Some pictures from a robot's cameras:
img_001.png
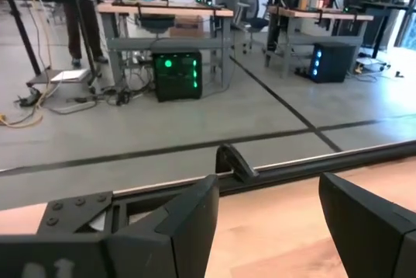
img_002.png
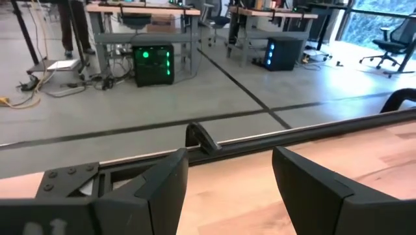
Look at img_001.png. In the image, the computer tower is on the right.
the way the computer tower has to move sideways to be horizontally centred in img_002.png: left.
